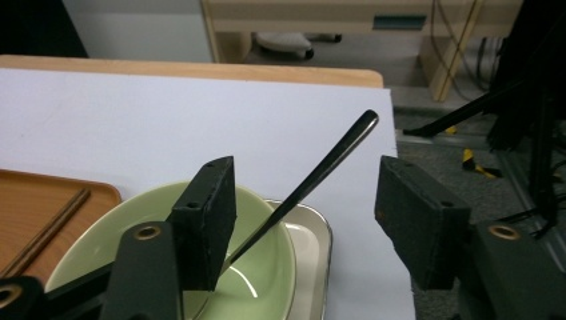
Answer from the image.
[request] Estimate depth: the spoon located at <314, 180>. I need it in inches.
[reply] around 5.4 inches
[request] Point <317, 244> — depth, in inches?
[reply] around 8.7 inches
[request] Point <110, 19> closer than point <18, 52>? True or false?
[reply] false
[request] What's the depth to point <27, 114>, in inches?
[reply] around 15.4 inches
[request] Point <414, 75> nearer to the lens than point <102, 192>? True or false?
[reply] false
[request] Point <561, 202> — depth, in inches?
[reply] around 38.3 inches
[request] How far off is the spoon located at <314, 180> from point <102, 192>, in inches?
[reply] around 8.7 inches
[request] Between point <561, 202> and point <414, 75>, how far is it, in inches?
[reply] around 37.4 inches
